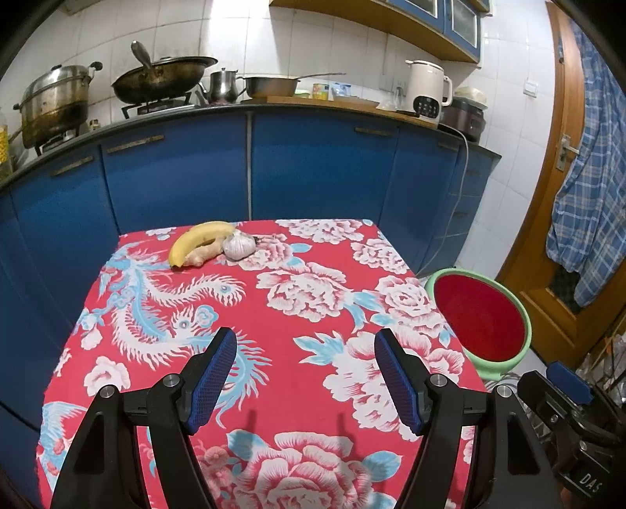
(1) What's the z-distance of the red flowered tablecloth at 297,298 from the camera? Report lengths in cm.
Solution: 32.7 centimetres
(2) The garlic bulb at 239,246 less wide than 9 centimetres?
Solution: Yep
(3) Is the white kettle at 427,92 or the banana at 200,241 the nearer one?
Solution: The banana
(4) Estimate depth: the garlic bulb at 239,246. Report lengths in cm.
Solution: 36.6 centimetres
